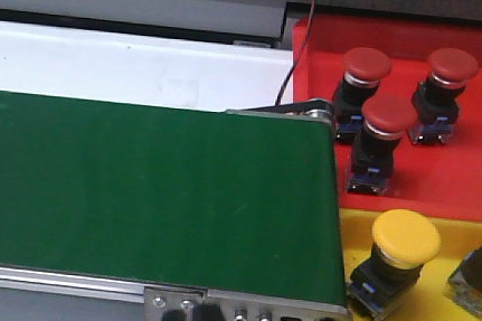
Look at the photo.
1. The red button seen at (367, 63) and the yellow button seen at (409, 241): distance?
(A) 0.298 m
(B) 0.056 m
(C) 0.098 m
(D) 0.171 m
(D) 0.171 m
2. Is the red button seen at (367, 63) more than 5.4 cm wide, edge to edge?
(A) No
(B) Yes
(A) No
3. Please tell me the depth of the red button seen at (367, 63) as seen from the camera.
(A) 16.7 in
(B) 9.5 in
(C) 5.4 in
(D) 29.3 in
(A) 16.7 in
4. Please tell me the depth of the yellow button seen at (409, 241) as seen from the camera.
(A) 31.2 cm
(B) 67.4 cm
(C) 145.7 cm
(A) 31.2 cm
